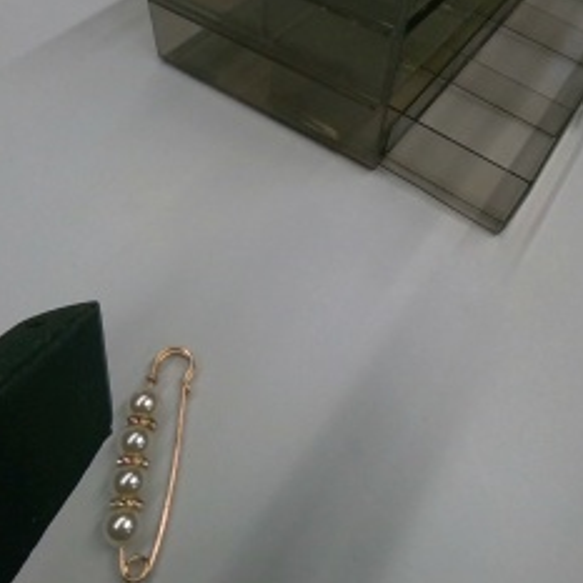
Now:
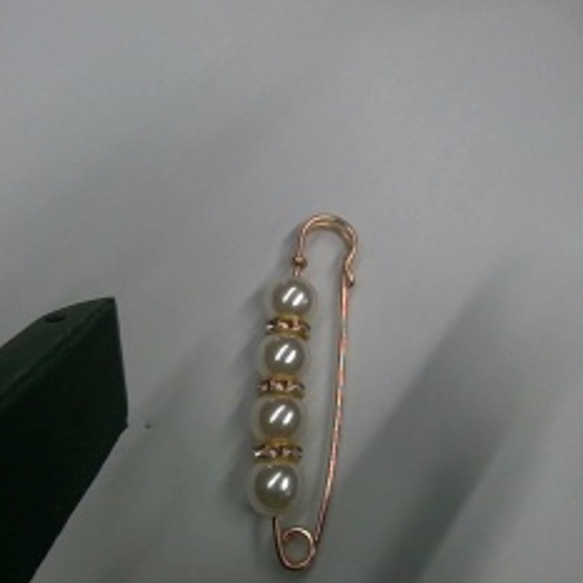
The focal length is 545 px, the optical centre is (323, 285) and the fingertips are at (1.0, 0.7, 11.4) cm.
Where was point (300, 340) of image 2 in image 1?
[147, 430]
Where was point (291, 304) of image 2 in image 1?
[142, 406]
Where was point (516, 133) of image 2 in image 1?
[318, 278]
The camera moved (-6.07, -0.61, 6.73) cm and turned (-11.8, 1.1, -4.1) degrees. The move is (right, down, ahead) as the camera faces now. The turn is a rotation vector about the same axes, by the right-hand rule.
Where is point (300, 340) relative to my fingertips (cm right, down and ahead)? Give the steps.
In image 1: (147, 430)
Lens distortion: small
Without the rotation = (147, 430) rotated by (11.8, -1.1, 4.1) degrees = (135, 302)
Parallax in x = 135 - 300 = -165 px
Pixels from centre = 135 - 323 = -188 px
Depth = (focal length × move right - pixels from centre × move ahead) / parallax = (545 × (-6.07) - (-188) × 6.73) / (-165) = (-3308.15 - (-1265.24)) / (-165) = -2042.91 / (-165) = 12.4 cm
Right of the camera = (x - centre x) × depth / focal length = (300 - 323) × 12.4 / 545 = -0.5 cm
Down from the camera = (y - centre y) × depth / focal length = (340 - 285) × 12.4 / 545 = 1.3 cm
Offset = (right, down, depth) - fingertips = (-0.5, 1.3, 12.4) - (1.0, 0.7, 11.4) = (-1.5, 0.6, 1.0) cm
Is that point where the fingertips would close? maybe
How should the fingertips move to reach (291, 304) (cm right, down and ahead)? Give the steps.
In image 1: (142, 406)
Lens distortion: small
Without the rotation = (142, 406) rotated by (11.8, -1.1, 4.1) degrees = (130, 279)
Parallax in x = 130 - 291 = -161 px
Pixels from centre = 130 - 323 = -193 px
Depth = (focal length × move right - pixels from centre × move ahead) / parallax = (545 × (-6.07) - (-193) × 6.73) / (-161) = (-3308.15 - (-1298.89)) / (-161) = -2009.26 / (-161) = 12.5 cm
Right of the camera = (x - centre x) × depth / focal length = (291 - 323) × 12.5 / 545 = -0.7 cm
Down from the camera = (y - centre y) × depth / focal length = (304 - 285) × 12.5 / 545 = 0.4 cm
Offset = (right, down, depth) - fingertips = (-0.7, 0.4, 12.5) - (1.0, 0.7, 11.4) = (-1.7, -0.3, 1.1) cm
Is that point where the fingertips would close? maybe
